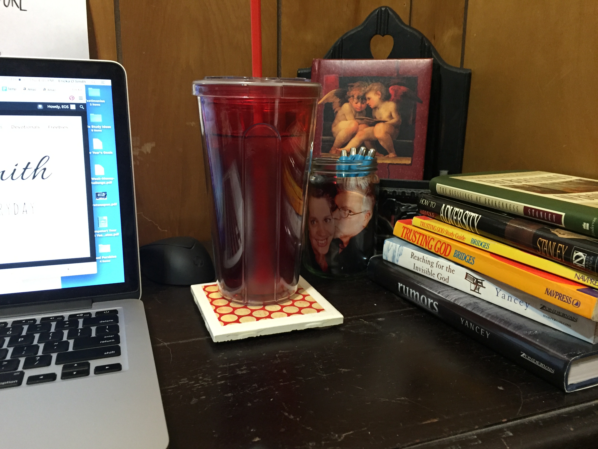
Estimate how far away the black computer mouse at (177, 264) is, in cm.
60.8
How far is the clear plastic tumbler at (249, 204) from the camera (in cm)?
50.7
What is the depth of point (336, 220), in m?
0.618
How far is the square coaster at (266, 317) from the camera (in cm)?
49.6
